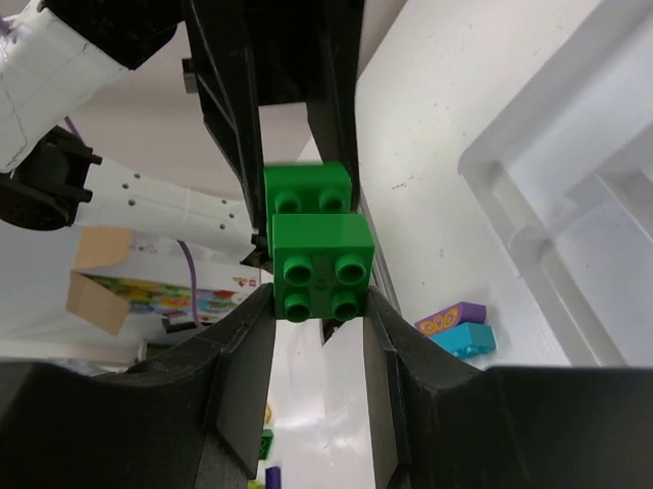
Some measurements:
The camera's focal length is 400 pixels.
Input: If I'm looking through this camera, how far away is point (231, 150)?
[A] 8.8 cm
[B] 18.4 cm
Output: B
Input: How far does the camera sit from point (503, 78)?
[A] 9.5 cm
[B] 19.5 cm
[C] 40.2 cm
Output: C
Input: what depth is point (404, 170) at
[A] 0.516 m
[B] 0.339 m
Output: A
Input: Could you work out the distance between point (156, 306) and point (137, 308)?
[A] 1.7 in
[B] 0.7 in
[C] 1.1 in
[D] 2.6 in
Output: A
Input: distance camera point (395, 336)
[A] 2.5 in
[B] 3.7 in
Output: B
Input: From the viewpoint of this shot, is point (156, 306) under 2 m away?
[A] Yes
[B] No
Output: A
